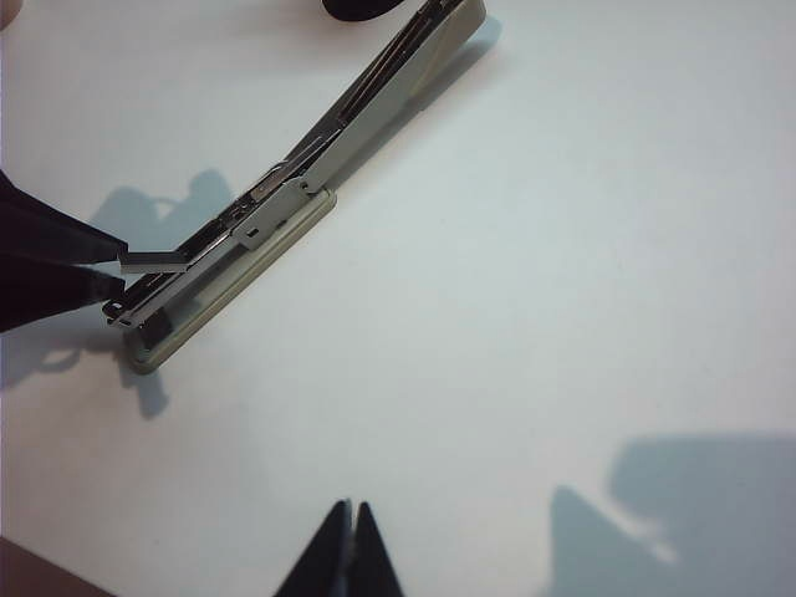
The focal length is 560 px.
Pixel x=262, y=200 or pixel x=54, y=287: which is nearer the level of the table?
pixel x=262, y=200
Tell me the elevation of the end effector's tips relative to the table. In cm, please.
16.2
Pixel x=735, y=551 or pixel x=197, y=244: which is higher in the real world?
pixel x=197, y=244
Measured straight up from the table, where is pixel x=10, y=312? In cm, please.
9.6
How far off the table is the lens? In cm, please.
25.4
